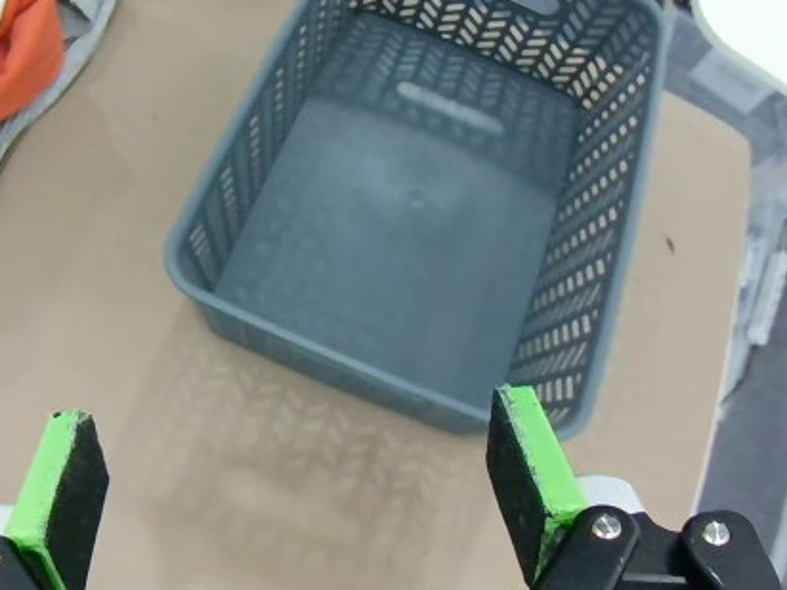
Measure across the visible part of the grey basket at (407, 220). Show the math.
Physical span ≈ 22.2 cm
Edge pixels: (254, 86), (631, 249)
Apparent span = √((631 − 254)² + (249 − 86)²) = 411 px
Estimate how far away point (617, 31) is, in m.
0.444
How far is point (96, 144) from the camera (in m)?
0.471
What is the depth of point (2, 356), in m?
0.414
